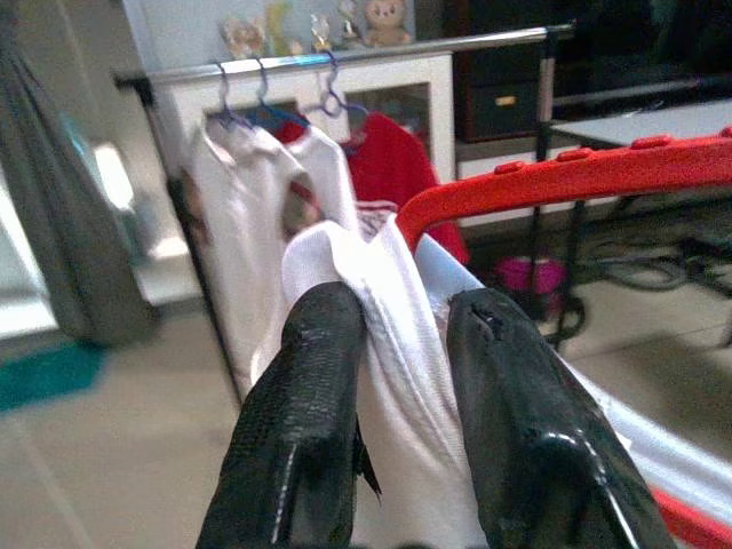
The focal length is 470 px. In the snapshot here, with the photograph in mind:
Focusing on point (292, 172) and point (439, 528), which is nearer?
point (439, 528)

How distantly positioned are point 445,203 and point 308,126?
663 mm

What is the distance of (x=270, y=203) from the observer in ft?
2.434

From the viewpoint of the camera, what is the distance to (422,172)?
0.743 m

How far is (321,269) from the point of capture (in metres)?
0.096

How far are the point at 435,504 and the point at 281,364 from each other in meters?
0.042

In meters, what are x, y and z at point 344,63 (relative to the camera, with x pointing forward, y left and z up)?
(0.784, 0.040, 0.361)

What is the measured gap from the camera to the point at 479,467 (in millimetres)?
69

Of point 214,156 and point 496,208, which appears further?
point 214,156

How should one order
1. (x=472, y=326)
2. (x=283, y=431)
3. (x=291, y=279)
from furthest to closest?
1. (x=291, y=279)
2. (x=472, y=326)
3. (x=283, y=431)

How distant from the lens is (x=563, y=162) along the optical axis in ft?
0.272

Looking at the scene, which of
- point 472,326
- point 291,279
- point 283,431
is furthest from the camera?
point 291,279

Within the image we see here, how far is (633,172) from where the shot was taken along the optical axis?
78mm

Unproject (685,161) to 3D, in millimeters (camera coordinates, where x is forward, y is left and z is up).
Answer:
(75, -52, 19)

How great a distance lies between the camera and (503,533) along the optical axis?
6.5 cm

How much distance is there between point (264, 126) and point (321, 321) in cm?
74.9

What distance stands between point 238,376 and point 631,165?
97.1 cm

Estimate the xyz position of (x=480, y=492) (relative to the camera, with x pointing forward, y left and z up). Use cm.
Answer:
(6.8, -1.7, -3.2)

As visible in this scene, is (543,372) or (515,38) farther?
(515,38)

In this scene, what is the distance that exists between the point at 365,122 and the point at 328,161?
0.416ft

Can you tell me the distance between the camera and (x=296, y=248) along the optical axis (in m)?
0.102

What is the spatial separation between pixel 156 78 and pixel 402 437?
31.19 inches

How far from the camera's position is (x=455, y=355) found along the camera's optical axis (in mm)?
81
